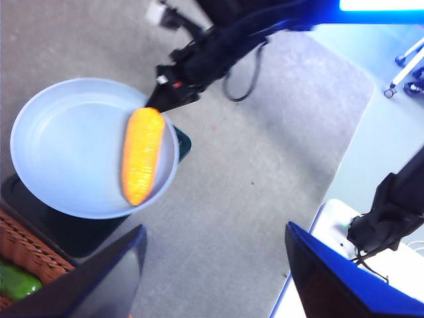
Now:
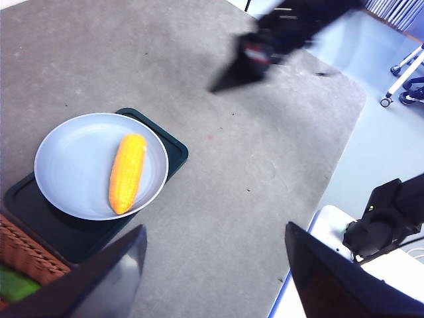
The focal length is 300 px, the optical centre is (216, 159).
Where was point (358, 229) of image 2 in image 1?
[363, 224]
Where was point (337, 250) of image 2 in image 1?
[341, 245]
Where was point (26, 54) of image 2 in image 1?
[22, 38]
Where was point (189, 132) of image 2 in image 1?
[192, 122]
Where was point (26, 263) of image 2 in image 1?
[24, 257]
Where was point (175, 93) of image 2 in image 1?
hidden
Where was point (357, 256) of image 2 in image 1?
[361, 251]
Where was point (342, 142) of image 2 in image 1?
[349, 134]
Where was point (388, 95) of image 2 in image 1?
[392, 85]
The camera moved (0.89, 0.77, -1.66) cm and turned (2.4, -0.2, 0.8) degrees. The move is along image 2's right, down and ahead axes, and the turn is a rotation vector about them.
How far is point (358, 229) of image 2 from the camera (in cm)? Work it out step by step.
Match in image 1: (363, 224)
Lens distortion: small
Corrected for the turn = (363, 224) rotated by (-2.4, 0.2, -0.8) degrees = (367, 235)
Parallax in x = 367 − 358 = 9 px, too small to triangulate
Depth by eye ≈ 52.1 cm
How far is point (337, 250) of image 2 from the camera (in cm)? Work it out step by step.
Match in image 1: (341, 245)
Lens distortion: small
Corrected for the turn = (341, 245) rotated by (-2.4, 0.2, -0.8) degrees = (345, 257)
Parallax in x = 345 − 337 = 8 px, too small to triangulate
Depth by eye ≈ 54.4 cm
